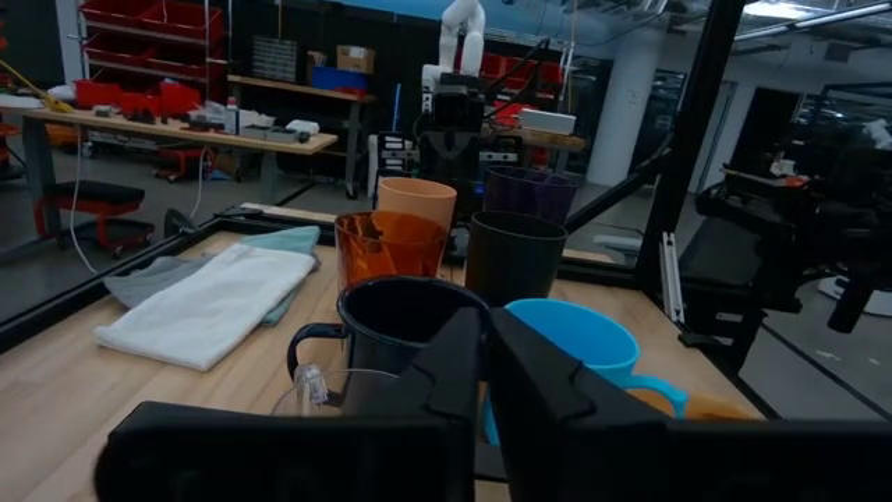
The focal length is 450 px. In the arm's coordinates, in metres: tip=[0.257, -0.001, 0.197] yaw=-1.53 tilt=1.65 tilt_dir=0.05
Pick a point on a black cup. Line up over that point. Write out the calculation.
Black cup: pixel (516, 246)
Where the gripper would land: below the picture
Gap right in the picture ≈ 0.043 m
Gap up in the picture ≈ 0.217 m
Picture right, in the arm's axes = (cos(yaw), sin(yaw)) = (cos(-1.53), sin(-1.53)) = (0.041, -0.999)
Picture up, in the arm's axes = (-sin(yaw), cos(yaw)) = (0.999, 0.041)
Move = gap right * picture right + gap up * picture up = 0.043 * (0.041, -0.999) + 0.217 * (0.999, 0.041) = (0.219, -0.034) m
Goal = tip + move = (0.257, -0.001) + (0.219, -0.034) = (0.476, -0.035) m
Distance to move = sqrt(0.219^2 + (-0.034)^2) = 0.222 m
Lined up before the move (within 0.02 m)? 0.222 >= 0.02, so no
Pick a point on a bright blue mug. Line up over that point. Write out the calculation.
Bright blue mug: pixel (580, 329)
Where the gripper would land: below the picture
Gap right in the picture ≈ 0.087 m
Gap up in the picture ≈ 0.174 m
Picture right, in the arm's axes = (cos(yaw), sin(yaw)) = (cos(-1.53), sin(-1.53)) = (0.041, -0.999)
Picture up, in the arm's axes = (-sin(yaw), cos(yaw)) = (0.999, 0.041)
Move = gap right * picture right + gap up * picture up = 0.087 * (0.041, -0.999) + 0.174 * (0.999, 0.041) = (0.177, -0.080) m
Goal = tip + move = (0.257, -0.001) + (0.177, -0.080) = (0.434, -0.081) m
Distance to move = sqrt(0.177^2 + (-0.080)^2) = 0.194 m
Lined up before the move (within 0.02 m)? 0.194 >= 0.02, so no
